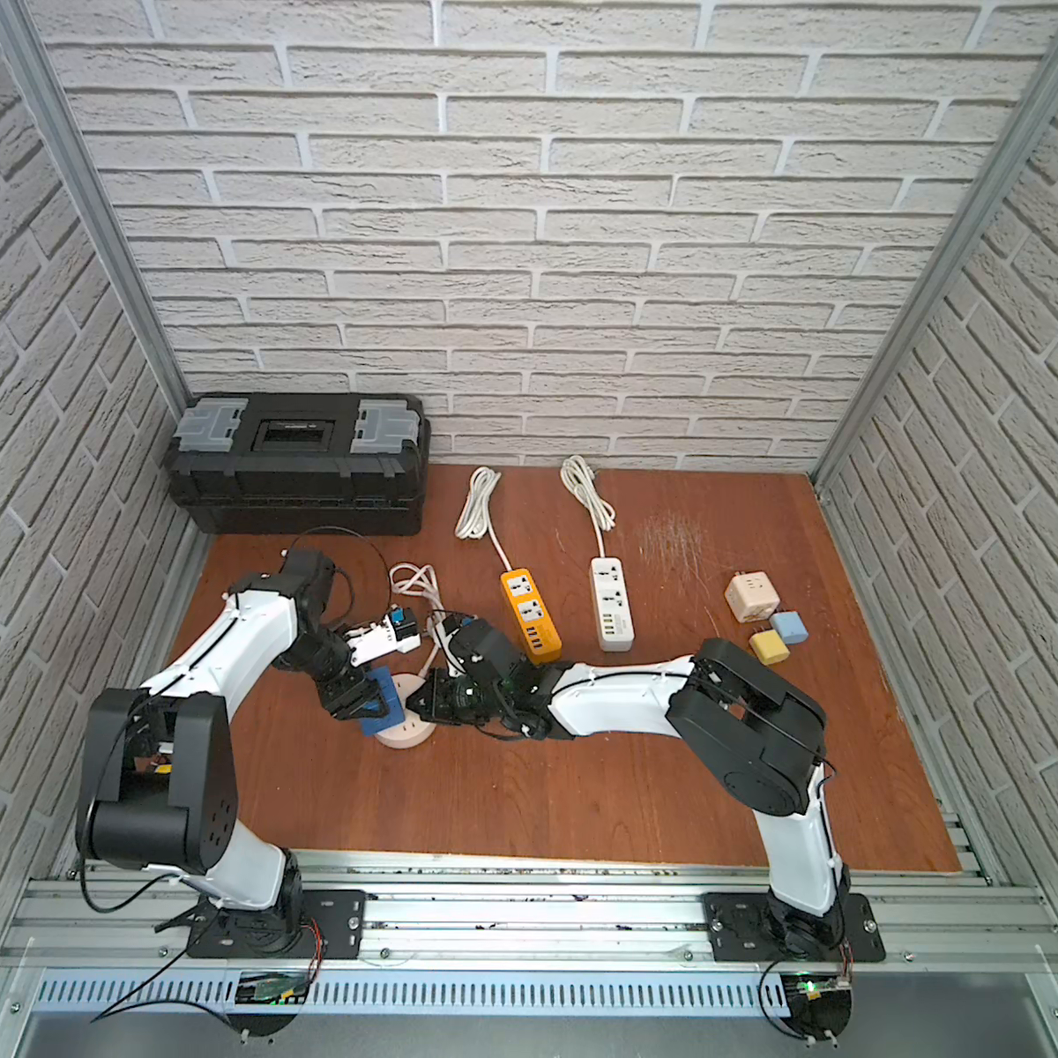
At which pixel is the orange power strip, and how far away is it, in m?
(539, 629), 0.981 m
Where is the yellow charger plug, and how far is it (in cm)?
(769, 648), 97.6 cm
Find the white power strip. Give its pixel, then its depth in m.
(617, 632), 0.981 m
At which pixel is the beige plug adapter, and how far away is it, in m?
(752, 596), 0.997 m
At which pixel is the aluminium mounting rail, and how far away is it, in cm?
(478, 938), 76.1 cm
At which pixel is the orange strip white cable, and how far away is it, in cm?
(473, 523), 110.1 cm
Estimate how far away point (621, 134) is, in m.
0.81
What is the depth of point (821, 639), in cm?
101.2
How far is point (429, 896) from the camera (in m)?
0.79
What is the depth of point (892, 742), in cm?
90.6
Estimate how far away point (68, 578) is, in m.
0.84
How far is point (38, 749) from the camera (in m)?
0.79
